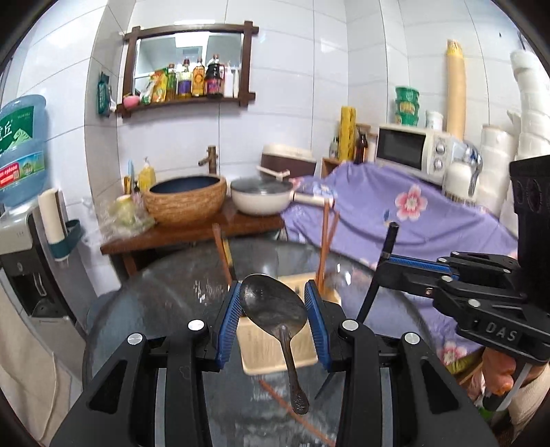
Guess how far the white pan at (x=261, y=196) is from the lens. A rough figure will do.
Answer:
0.84 meters
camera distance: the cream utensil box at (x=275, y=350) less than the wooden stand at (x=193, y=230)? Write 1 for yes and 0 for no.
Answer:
1
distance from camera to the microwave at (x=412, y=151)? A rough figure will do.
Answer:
0.82 meters
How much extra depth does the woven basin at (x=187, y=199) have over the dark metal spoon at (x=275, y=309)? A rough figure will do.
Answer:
0.63 meters
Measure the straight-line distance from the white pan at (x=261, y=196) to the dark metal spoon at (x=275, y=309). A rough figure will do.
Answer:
0.75 meters
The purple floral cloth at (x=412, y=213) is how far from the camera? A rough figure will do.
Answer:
0.77 meters
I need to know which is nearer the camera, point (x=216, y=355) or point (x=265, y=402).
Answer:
Point (x=216, y=355)
